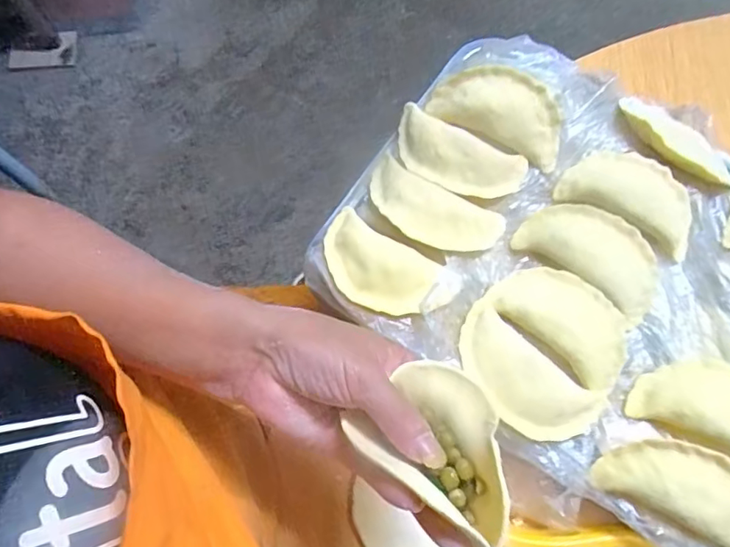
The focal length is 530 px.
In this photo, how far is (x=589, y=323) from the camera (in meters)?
0.37

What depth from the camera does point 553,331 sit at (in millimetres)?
373

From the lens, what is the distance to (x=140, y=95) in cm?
136.4

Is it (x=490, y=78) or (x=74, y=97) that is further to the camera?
(x=74, y=97)

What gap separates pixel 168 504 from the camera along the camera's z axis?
0.24 meters

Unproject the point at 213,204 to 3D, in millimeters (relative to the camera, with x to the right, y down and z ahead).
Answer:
(-359, -163, 1261)

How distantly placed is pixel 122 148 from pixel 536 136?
114.8 cm

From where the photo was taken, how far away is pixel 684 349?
38.1cm

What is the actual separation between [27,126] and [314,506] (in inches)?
54.81

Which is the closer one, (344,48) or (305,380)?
(305,380)

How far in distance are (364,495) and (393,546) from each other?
3.9 centimetres

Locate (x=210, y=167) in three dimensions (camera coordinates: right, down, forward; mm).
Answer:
(-378, -257, 1295)

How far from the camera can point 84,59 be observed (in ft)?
4.55

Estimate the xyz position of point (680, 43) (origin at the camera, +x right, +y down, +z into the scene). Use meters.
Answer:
(0.300, -0.219, 0.505)

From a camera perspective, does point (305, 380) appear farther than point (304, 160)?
No

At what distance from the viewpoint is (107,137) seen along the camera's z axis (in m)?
1.32

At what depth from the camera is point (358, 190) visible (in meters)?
0.43

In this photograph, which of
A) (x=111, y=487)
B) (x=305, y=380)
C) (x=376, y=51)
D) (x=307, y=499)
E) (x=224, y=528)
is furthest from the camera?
(x=376, y=51)

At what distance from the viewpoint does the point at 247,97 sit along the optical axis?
4.445 ft

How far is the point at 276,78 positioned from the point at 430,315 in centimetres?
117.3

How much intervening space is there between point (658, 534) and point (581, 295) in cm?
16.2

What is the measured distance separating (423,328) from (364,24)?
1.30m

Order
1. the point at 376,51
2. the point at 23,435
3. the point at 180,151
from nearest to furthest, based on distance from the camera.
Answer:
the point at 23,435, the point at 180,151, the point at 376,51
